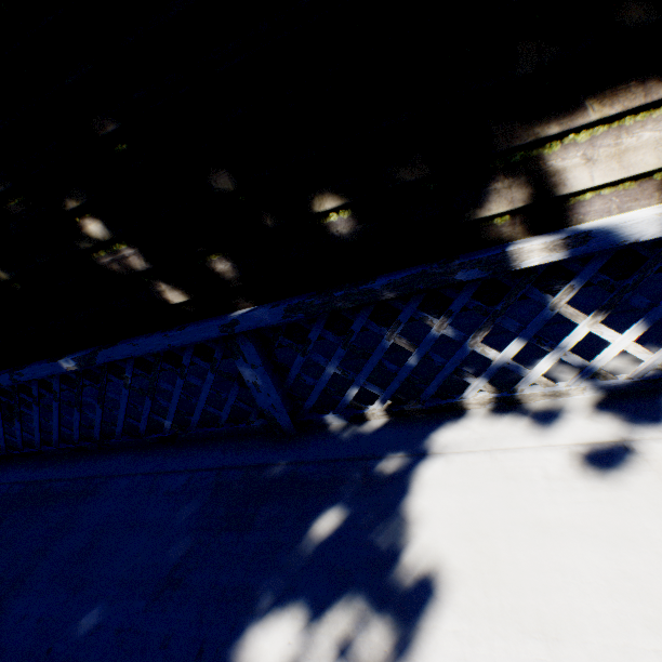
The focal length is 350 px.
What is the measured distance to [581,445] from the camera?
179 cm

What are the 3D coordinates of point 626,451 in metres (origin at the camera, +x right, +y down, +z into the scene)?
(1.45, 0.59, 1.68)

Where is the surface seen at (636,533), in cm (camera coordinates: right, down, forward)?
(124, 82, 138)

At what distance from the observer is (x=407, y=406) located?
94.0 inches

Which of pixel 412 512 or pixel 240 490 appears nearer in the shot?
pixel 412 512

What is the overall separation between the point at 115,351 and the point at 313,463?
161 centimetres

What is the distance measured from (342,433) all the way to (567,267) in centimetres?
171

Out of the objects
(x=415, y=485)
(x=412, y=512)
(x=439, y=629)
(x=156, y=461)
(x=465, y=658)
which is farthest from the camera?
(x=156, y=461)

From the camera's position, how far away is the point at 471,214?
165 centimetres

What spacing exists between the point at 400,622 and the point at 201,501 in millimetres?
1519

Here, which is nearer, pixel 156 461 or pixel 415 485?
pixel 415 485

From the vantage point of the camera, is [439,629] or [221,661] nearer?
[439,629]

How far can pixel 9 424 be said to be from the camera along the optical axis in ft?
12.1

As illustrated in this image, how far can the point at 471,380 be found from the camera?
7.22ft

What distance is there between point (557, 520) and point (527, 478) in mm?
235

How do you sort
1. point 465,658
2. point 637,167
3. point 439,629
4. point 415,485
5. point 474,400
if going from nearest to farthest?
point 465,658 → point 439,629 → point 637,167 → point 415,485 → point 474,400

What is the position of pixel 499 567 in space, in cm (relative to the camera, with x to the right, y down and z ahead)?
(71, 99, 144)

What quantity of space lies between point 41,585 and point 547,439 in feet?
10.5

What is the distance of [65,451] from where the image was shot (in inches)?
143

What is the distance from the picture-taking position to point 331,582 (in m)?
1.61

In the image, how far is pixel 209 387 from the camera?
2.73 metres

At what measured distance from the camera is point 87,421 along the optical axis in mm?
4186

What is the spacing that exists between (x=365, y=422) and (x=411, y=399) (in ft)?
1.26
